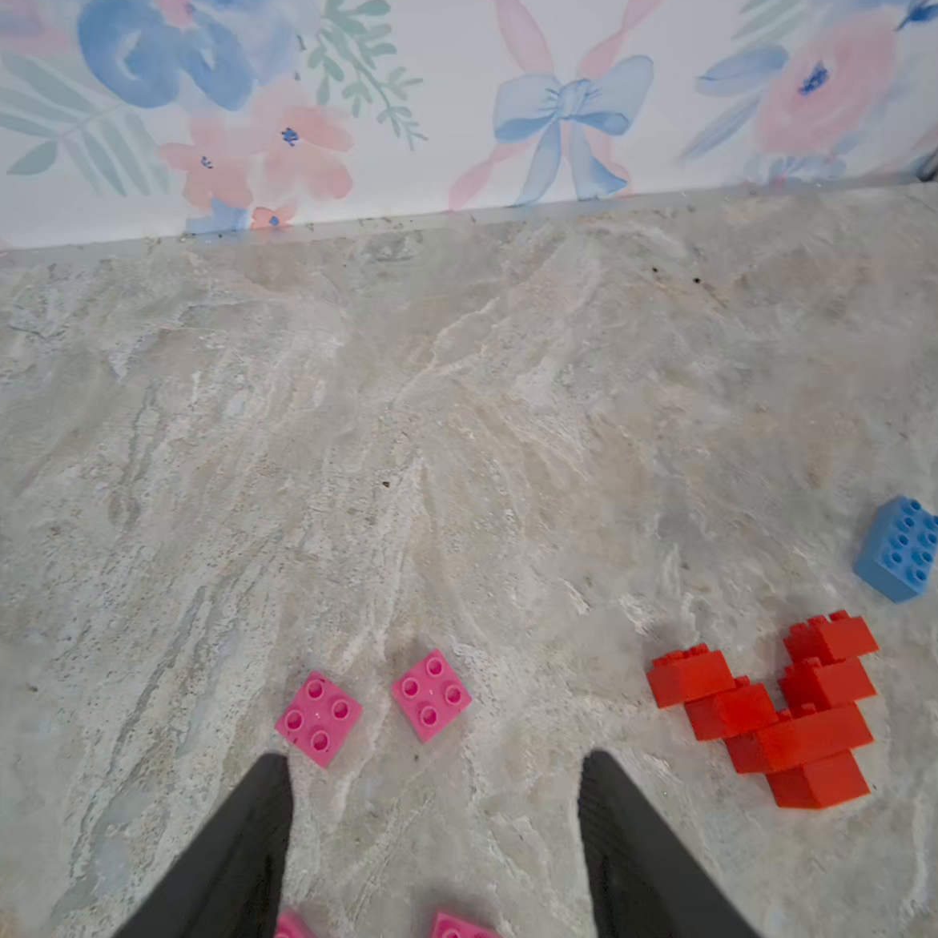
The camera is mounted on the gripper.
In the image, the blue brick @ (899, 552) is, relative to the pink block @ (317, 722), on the right.
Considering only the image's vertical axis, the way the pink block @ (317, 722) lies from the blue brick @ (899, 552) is down.
